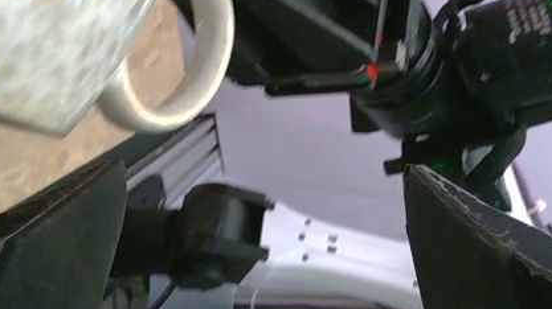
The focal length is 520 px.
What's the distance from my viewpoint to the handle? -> 5.8in
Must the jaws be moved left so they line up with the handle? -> yes
